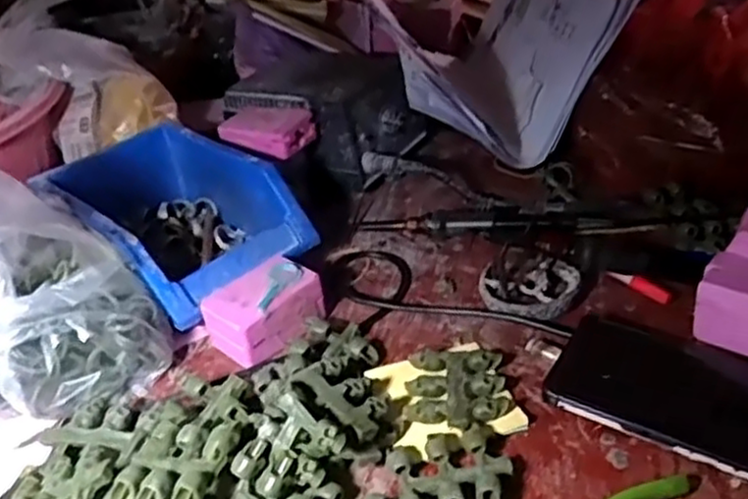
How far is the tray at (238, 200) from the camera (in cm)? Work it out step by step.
Edge pixels: (85, 157), (198, 325)
Real size ≈ 15.0 cm
Apparent size = sqrt((198 - 85)^2 + (325 - 157)^2) = 202 px
Focal length ≈ 720 px
Depth = focal length * real size / apparent size = 720 * 15.0 / 202 = 53.5 cm
